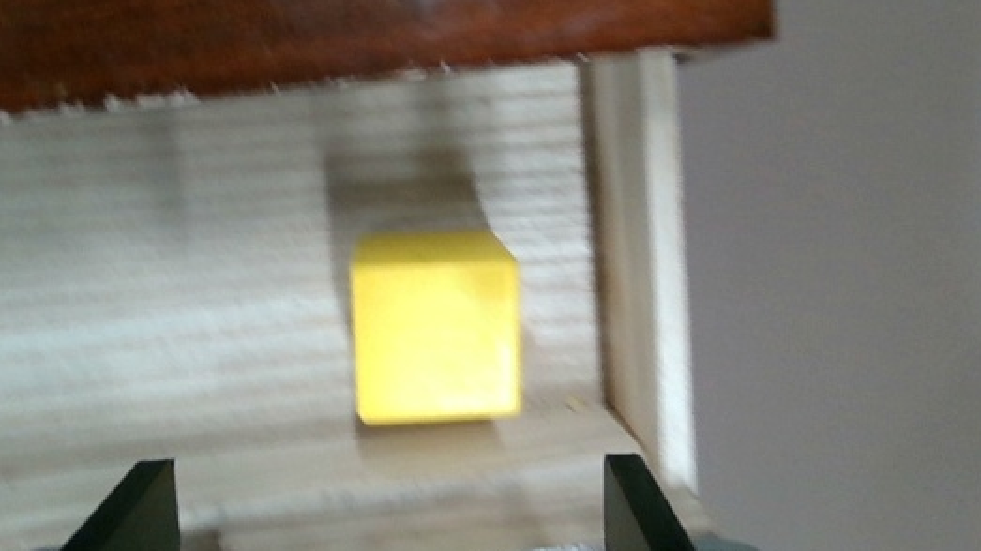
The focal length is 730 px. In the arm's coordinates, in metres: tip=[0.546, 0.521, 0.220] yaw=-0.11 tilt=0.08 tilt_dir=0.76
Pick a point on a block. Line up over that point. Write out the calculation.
Block: at (437, 332)
Going straight down, the gripper lands at: (392, 398)
Gap right in the picture ~ 0.014 m
Gap up in the picture ~ 0.020 m
Picture right, in the arm's axes = (cos(yaw), sin(yaw)) = (cos(-0.11), sin(-0.11)) = (0.994, -0.110)
Picture up, in the arm's axes = (-sin(yaw), cos(yaw)) = (0.110, 0.994)
Move = gap right * picture right + gap up * picture up = 0.014 * (0.994, -0.110) + 0.020 * (0.110, 0.994) = (0.016, 0.018) m
Goal = tip + move = (0.546, 0.521) + (0.016, 0.018) = (0.562, 0.539) m
Distance to move = sqrt(0.016**2 + 0.018**2) = 0.024 m
Lined up before the move (within 0.02 m)? 0.024 >= 0.02, so no
